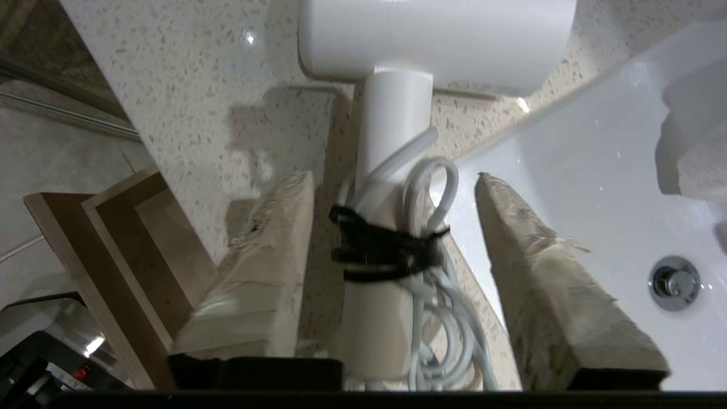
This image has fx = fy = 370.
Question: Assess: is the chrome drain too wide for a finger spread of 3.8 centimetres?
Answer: yep

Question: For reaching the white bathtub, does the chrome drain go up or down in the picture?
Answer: up

